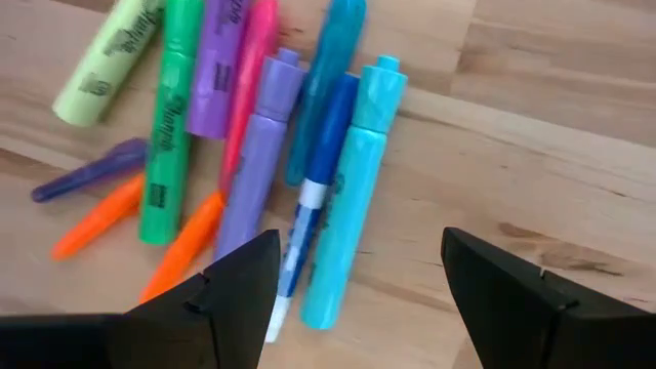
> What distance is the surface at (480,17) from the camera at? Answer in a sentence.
The depth of the surface at (480,17) is 12.9 cm.
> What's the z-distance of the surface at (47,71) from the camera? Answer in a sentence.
In camera coordinates, the surface at (47,71) has a depth of 18.3 cm.
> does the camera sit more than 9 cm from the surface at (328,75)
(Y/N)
Y
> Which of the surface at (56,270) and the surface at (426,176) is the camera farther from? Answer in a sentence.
Between the surface at (56,270) and the surface at (426,176), the greater distance from the camera belongs to the surface at (56,270).
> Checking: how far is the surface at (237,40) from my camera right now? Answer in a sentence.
The distance between the camera and the surface at (237,40) comes out to 14.2 cm.
